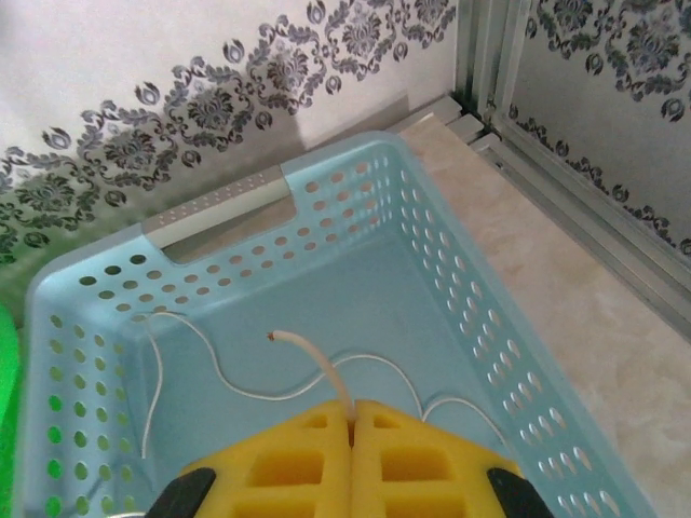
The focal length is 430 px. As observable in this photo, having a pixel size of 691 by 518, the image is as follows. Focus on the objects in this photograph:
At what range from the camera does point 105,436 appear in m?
0.217

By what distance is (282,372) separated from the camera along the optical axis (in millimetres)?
252

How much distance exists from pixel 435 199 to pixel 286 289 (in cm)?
12.3

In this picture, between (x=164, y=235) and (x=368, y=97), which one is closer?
(x=164, y=235)

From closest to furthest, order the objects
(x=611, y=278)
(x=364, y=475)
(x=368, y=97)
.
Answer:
1. (x=364, y=475)
2. (x=611, y=278)
3. (x=368, y=97)

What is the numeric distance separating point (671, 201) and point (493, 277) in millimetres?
196

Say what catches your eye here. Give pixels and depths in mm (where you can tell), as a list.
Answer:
- light blue basket (475, 282): 184 mm
- whitish cable (328, 369)

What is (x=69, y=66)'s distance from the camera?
0.228 m

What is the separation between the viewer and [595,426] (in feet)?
0.465

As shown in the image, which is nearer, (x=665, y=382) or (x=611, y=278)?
(x=665, y=382)

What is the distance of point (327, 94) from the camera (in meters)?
0.323

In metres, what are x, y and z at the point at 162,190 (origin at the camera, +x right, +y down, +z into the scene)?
(-0.136, -0.054, 0.313)

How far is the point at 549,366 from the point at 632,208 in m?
0.220

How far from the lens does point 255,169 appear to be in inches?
13.42

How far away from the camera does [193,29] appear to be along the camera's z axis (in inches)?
9.65

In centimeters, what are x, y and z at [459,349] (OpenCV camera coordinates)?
(6.4, 4.8, 23.7)

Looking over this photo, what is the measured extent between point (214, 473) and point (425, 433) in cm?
3.6

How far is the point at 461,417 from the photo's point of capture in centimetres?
22.2
